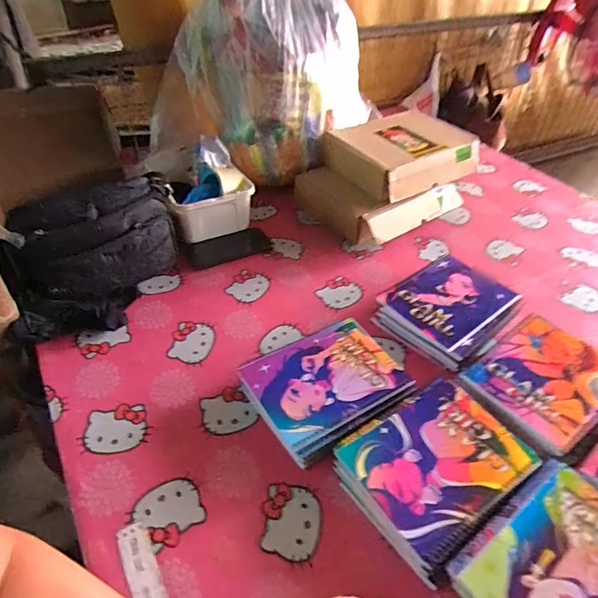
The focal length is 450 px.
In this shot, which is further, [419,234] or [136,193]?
[419,234]

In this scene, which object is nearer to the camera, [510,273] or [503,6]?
[510,273]

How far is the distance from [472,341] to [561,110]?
179.3 centimetres

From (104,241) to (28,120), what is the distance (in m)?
0.478

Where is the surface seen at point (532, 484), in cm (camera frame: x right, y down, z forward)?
(27.0, 21.4, 52.4)

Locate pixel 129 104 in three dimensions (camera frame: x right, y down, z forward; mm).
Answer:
(-473, -542, 1265)

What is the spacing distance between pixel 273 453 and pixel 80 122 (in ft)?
2.751

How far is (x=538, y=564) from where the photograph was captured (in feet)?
1.514

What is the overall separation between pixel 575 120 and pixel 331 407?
2.134 meters

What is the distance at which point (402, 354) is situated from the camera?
0.723 m

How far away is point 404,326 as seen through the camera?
71.8 centimetres

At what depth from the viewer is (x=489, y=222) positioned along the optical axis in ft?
3.387

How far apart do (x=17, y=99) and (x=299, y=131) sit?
638 millimetres

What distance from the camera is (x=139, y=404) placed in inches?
25.26

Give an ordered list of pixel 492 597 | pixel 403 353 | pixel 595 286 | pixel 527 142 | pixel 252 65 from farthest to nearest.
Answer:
pixel 527 142
pixel 252 65
pixel 595 286
pixel 403 353
pixel 492 597

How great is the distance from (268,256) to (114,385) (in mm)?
371

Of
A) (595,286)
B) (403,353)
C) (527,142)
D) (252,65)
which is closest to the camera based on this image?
(403,353)

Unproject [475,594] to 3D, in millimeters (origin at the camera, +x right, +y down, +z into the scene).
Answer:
(173, 289, 445)

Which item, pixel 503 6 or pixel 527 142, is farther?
pixel 527 142

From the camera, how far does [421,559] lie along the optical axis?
1.546ft

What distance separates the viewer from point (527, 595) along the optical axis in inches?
17.42

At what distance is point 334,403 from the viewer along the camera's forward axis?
1.973ft

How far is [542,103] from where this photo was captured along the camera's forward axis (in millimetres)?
1885
